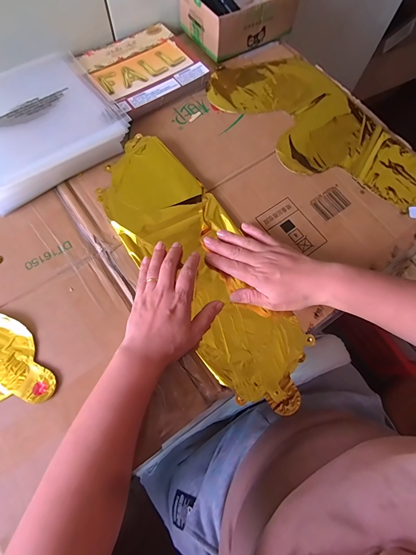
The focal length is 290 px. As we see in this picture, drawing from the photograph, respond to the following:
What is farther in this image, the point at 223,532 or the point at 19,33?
the point at 19,33

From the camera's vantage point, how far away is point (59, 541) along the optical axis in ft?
0.68

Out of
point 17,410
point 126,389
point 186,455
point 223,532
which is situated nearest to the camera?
point 126,389

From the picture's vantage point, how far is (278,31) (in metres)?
0.55

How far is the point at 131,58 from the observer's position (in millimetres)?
508

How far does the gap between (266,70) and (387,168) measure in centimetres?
28.5

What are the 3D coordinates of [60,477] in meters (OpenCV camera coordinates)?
(-0.120, 0.163, 0.234)

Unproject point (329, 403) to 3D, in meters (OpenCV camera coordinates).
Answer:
(0.192, 0.200, 0.456)

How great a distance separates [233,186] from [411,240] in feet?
0.92

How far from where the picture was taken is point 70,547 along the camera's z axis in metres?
0.20

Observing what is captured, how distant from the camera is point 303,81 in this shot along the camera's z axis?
0.54 meters

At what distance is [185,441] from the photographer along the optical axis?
503mm

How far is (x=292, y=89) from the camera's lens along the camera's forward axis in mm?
526

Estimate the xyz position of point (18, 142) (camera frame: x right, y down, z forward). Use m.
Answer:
(-0.281, -0.200, 0.429)

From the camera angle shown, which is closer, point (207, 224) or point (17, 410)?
point (17, 410)

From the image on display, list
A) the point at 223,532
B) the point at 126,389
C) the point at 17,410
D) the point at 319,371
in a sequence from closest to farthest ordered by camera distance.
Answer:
the point at 126,389
the point at 17,410
the point at 223,532
the point at 319,371

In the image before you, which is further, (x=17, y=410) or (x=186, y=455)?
(x=186, y=455)

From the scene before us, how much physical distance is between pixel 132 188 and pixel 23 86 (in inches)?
10.26

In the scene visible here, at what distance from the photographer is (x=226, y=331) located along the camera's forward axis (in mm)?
369

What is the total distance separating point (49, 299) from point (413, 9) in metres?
1.73

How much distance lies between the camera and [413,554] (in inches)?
7.26

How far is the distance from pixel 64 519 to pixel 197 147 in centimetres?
47.1

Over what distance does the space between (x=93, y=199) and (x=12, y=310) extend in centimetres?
18.5
